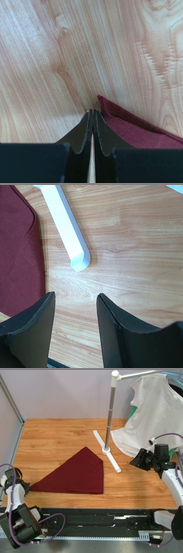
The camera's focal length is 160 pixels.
the camera and the napkin located at column 3, row 261 less than 70 cm apart?
1) No
2) Yes
2
Depth to the spot at pixel column 113, row 256, please.
1) 79 cm
2) 45 cm
3) 26 cm
4) 15 cm
3
Which of the spot at pixel column 146, row 239 or the spot at pixel column 74, row 281 is the shorter distance from the camera?
1) the spot at pixel column 74, row 281
2) the spot at pixel column 146, row 239
2
Please tell me the depth of the spot at pixel column 147, row 317 as seen from the camera.
1) 37 cm
2) 25 cm
2
